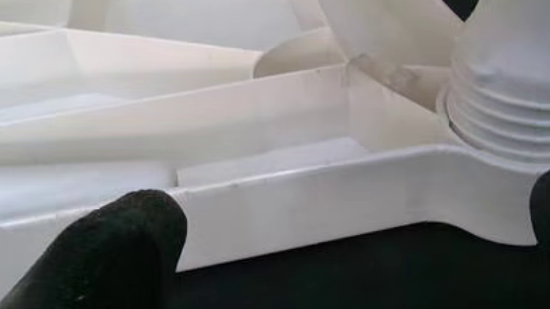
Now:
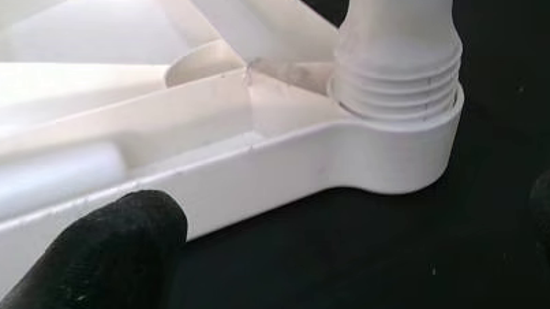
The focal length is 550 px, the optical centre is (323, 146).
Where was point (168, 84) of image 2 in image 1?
[256, 73]
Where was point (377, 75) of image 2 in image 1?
[503, 98]
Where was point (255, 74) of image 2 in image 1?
[355, 73]
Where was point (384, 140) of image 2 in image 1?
[500, 176]
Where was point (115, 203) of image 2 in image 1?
on the gripper
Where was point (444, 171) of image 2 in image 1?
out of view
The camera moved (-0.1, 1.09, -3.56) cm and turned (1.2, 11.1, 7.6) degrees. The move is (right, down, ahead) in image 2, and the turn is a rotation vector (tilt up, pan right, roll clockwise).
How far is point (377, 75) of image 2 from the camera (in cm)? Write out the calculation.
Match in image 1: (503, 98)
Lens distortion: small
Corrected for the turn = (503, 98) rotated by (-1.2, -11.1, -7.6) degrees = (384, 96)
Parallax in y = 96 - 75 = 21 px
Pixels from centre = 96 - 146 = -50 px
Depth = (focal length × move down - pixels from centre × move ahead) / parallax = (550 × 1.09 - (-50) × (-3.56)) / 21 = (599.5 - 178) / 21 = 421.5 / 21 = 20.1 cm
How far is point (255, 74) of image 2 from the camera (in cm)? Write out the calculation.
Match in image 1: (355, 73)
Lens distortion: small
Corrected for the turn = (355, 73) rotated by (-1.2, -11.1, -7.6) degrees = (239, 88)
Parallax in x = 239 - 255 = -16 px
Pixels from centre = 239 - 323 = -84 px
Depth = (focal length × move right - pixels from centre × move ahead) / parallax = (550 × (-0.1) - (-84) × (-3.56)) / (-16) = (-55 - 299.04) / (-16) = -354.04 / (-16) = 22.1 cm
